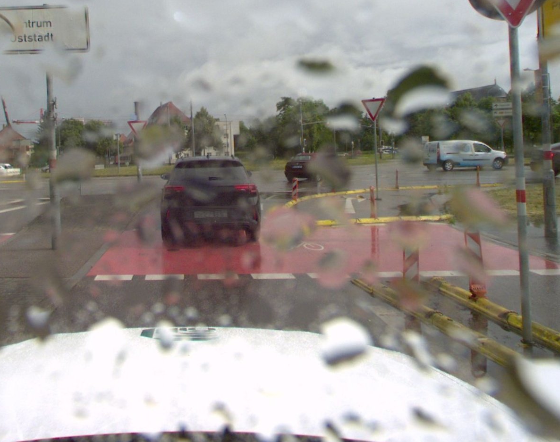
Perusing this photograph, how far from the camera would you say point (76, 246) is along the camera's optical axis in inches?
295

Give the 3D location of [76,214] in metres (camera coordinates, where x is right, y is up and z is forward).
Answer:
(-5.23, 0.08, 10.99)

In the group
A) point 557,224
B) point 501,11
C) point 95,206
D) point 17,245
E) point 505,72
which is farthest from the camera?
point 95,206

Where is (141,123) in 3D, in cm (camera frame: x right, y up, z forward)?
(-550, 372, 1709)

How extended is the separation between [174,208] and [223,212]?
0.82m

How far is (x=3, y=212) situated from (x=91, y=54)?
15.4 ft

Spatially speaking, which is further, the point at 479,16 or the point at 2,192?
the point at 479,16

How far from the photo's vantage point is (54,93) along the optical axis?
276 inches

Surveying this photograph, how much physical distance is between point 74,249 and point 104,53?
133 inches

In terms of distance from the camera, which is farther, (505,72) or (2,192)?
(505,72)

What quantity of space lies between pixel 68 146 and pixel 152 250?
231 centimetres

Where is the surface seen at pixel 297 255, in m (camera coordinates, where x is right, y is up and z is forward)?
(0.17, -0.52, 7.49)

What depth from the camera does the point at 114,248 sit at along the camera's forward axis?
7498 millimetres

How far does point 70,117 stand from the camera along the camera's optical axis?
23.3ft

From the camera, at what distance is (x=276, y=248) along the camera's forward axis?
7790 millimetres

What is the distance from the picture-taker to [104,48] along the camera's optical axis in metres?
7.17

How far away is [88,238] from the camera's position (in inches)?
320

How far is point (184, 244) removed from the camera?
7602 millimetres

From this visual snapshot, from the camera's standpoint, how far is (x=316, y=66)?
50.7ft

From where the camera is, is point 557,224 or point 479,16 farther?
point 557,224

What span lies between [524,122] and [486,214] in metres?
59.6

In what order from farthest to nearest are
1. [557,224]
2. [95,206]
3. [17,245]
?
[95,206] > [557,224] > [17,245]

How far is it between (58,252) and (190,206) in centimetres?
230
